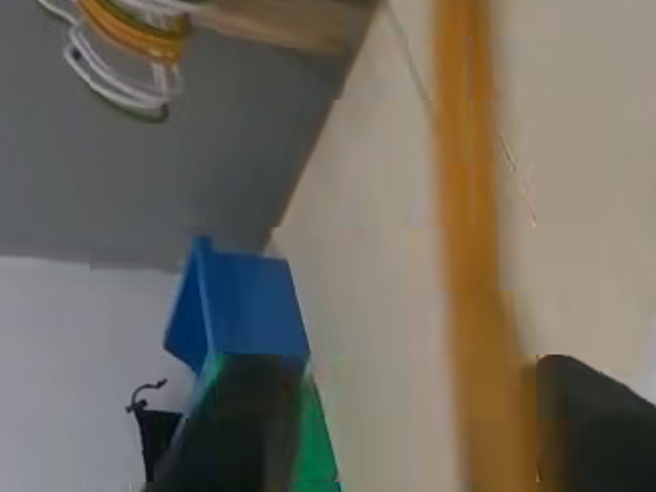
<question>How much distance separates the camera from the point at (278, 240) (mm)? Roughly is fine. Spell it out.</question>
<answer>six hundred eighty-one millimetres</answer>
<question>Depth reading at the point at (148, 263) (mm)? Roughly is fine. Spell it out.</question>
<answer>eight hundred thirty-one millimetres</answer>
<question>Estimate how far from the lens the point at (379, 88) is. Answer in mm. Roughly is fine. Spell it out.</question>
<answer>five hundred eleven millimetres</answer>
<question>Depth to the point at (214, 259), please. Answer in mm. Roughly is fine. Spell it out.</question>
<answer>six hundred twenty millimetres</answer>
